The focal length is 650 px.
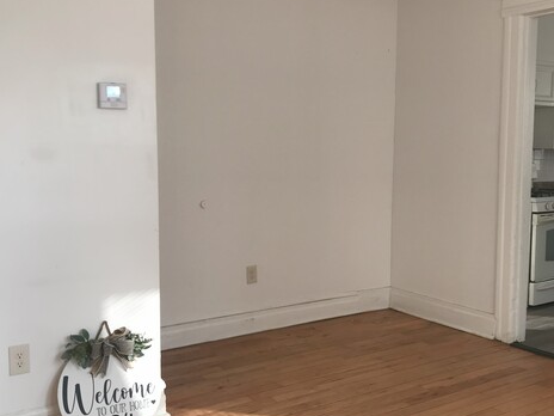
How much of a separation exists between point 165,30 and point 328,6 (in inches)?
48.7

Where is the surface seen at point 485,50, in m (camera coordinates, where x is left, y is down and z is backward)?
(-1.32, -0.99, -4.06)

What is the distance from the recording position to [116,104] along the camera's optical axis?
2.76 m

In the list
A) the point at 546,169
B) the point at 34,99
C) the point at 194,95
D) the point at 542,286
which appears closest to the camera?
the point at 34,99

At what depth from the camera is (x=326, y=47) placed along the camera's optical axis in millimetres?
4470

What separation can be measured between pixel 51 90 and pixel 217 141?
1.52m

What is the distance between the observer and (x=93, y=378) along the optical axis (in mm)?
2712

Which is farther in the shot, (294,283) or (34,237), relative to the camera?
(294,283)

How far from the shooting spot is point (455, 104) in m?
4.29

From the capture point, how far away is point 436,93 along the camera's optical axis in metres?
4.45

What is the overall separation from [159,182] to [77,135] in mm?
1166

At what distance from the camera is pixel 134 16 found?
2.78m

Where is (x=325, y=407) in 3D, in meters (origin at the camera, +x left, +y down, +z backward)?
(-0.23, 0.95, -3.08)

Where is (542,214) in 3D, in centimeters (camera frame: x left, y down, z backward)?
(-201, 5, -481)

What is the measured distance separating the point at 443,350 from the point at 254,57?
2177 millimetres

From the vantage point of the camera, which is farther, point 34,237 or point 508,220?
point 508,220

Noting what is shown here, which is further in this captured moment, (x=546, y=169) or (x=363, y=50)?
(x=546, y=169)

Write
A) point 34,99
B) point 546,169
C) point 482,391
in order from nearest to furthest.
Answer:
point 34,99
point 482,391
point 546,169

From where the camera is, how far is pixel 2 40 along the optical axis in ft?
8.31

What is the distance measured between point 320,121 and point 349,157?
0.36 meters

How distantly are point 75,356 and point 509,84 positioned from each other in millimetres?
2871

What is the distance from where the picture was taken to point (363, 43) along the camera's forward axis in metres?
4.62

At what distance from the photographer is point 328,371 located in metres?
3.55
